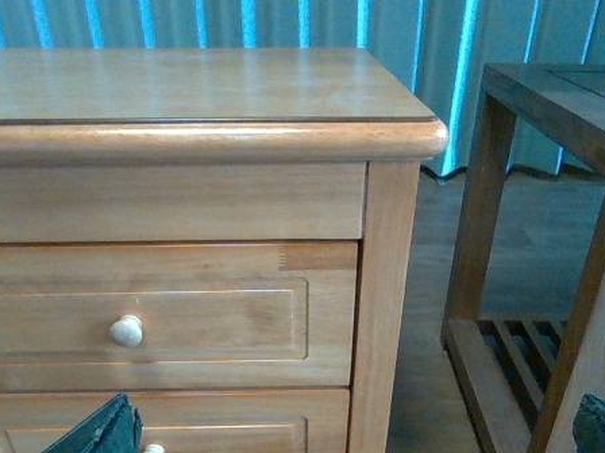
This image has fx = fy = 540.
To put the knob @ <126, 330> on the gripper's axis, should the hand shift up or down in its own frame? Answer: Down
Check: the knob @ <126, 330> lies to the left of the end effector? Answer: Yes
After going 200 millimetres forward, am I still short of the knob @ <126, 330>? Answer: Yes
